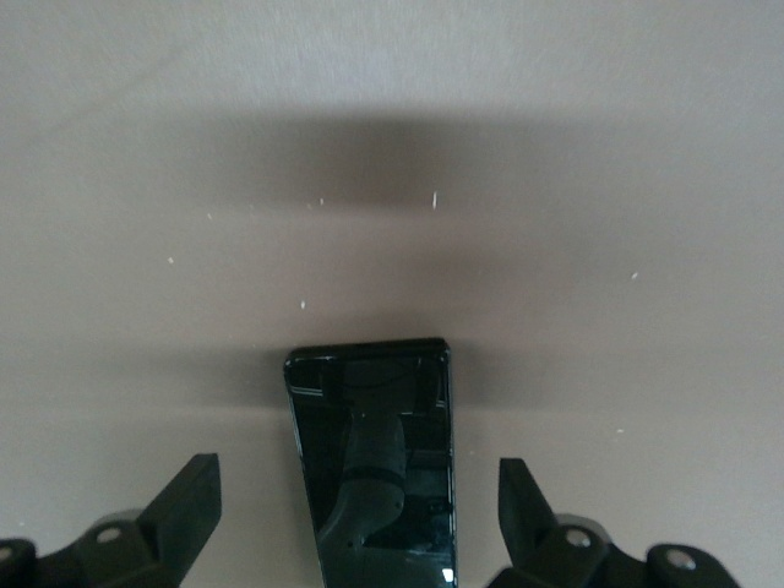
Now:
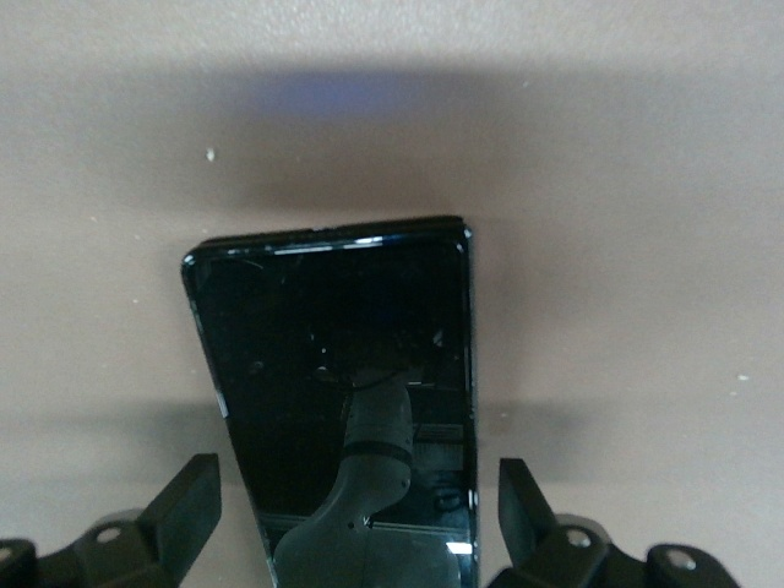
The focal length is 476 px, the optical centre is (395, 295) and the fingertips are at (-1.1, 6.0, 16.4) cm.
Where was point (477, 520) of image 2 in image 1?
[455, 545]
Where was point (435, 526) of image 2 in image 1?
[422, 547]
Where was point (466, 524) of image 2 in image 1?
[448, 548]
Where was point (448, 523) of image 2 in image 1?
[434, 544]
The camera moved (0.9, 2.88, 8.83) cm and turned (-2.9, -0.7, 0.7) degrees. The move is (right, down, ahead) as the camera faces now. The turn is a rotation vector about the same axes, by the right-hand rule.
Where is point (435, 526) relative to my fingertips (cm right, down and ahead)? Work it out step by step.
Same point in image 1: (422, 547)
Lens distortion: small
Corrected for the turn = (422, 547) rotated by (2.9, 0.7, -0.7) degrees = (430, 517)
Disparity in y = 517 - 526 = -9 px, too small to triangulate
Estimated depth ≈ 14.5 cm
Right of the camera = (x - centre x) × depth / focal length = (435 - 395) × 14.5 / 476 = 1.2 cm
Down from the camera = (y - centre y) × depth / focal length = (526 - 295) × 14.5 / 476 = 7.0 cm
Offset = (right, down, depth) - fingertips = (1.2, 7.0, 14.5) - (-1.1, 6.0, 16.4) = (2.3, 1.0, -1.9) cm
Between the fingers? maybe
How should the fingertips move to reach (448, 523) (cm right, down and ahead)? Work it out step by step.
Same point in image 1: (434, 544)
Lens distortion: small
Corrected for the turn = (434, 544) rotated by (2.9, 0.7, -0.7) degrees = (442, 514)
Disparity in y = 514 - 523 = -9 px, too small to triangulate
Estimated depth ≈ 14.5 cm
Right of the camera = (x - centre x) × depth / focal length = (448 - 395) × 14.5 / 476 = 1.6 cm
Down from the camera = (y - centre y) × depth / focal length = (523 - 295) × 14.5 / 476 = 6.9 cm
Offset = (right, down, depth) - fingertips = (1.6, 6.9, 14.5) - (-1.1, 6.0, 16.4) = (2.7, 0.9, -1.9) cm
Between the fingers? maybe
